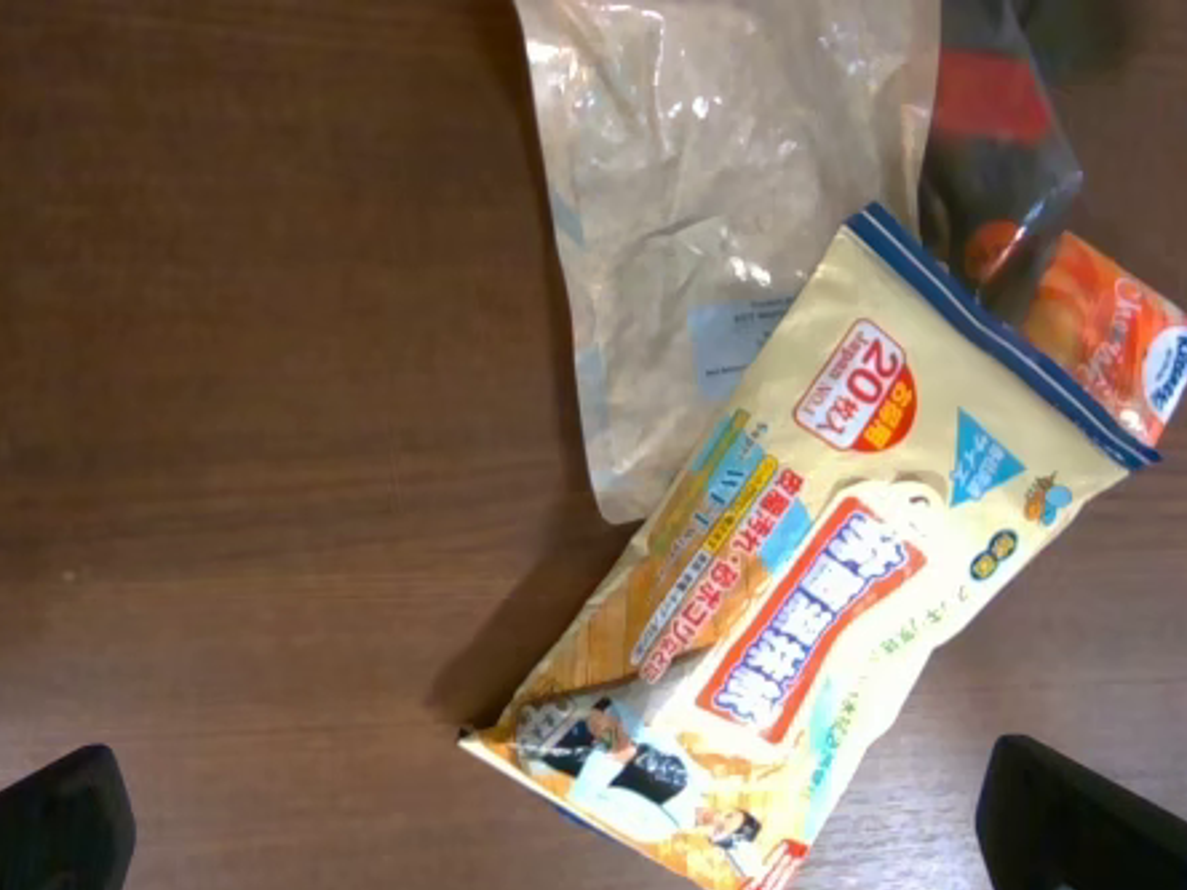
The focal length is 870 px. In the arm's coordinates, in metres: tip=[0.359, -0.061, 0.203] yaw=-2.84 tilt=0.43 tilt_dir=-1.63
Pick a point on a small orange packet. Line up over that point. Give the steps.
Small orange packet: at (1102, 324)
Where the gripper would land: (458, 546)
Error right in the image ≈ 0.229 m
Error up in the image ≈ 0.082 m
Image right, in the arm's axes = (cos(yaw), sin(yaw)) = (cos(-2.84), sin(-2.84)) = (-0.955, -0.297)
Image up, in the arm's axes = (-sin(yaw), cos(yaw)) = (0.297, -0.955)
Move = error right × image right + error up × image up = 0.229 × (-0.955, -0.297) + 0.082 × (0.297, -0.955) = (-0.194, -0.146) m
Target = tip + move = (0.359, -0.061) + (-0.194, -0.146) = (0.165, -0.207) m
Length of the move = √((-0.194)² + (-0.146)²) = 0.243 m
Lined up before moving (within 0.02 m)? 0.243 ≥ 0.02, so no
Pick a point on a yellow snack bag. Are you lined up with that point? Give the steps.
Yellow snack bag: at (912, 450)
Where the gripper would land: (458, 546)
Error right in the image ≈ 0.140 m
Error up in the image ≈ 0.036 m
Image right, in the arm's axes = (cos(yaw), sin(yaw)) = (cos(-2.84), sin(-2.84)) = (-0.955, -0.297)
Image up, in the arm's axes = (-sin(yaw), cos(yaw)) = (0.297, -0.955)
Move = error right × image right + error up × image up = 0.140 × (-0.955, -0.297) + 0.036 × (0.297, -0.955) = (-0.123, -0.076) m
Target = tip + move = (0.359, -0.061) + (-0.123, -0.076) = (0.236, -0.137) m
Length of the move = √((-0.123)² + (-0.076)²) = 0.145 m
Lined up (within 0.02 m)? 0.145 ≥ 0.02, so no
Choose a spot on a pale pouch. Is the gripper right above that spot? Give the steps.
Pale pouch: at (733, 110)
Where the gripper would land: (458, 546)
Error right in the image ≈ 0.088 m
Error up in the image ≈ 0.148 m
Image right, in the arm's axes = (cos(yaw), sin(yaw)) = (cos(-2.84), sin(-2.84)) = (-0.955, -0.297)
Image up, in the arm's axes = (-sin(yaw), cos(yaw)) = (0.297, -0.955)
Move = error right × image right + error up × image up = 0.088 × (-0.955, -0.297) + 0.148 × (0.297, -0.955) = (-0.040, -0.167) m
Target = tip + move = (0.359, -0.061) + (-0.040, -0.167) = (0.319, -0.228) m
Length of the move = √((-0.040)² + (-0.167)²) = 0.172 m
Lined up (within 0.02 m)? 0.172 ≥ 0.02, so no
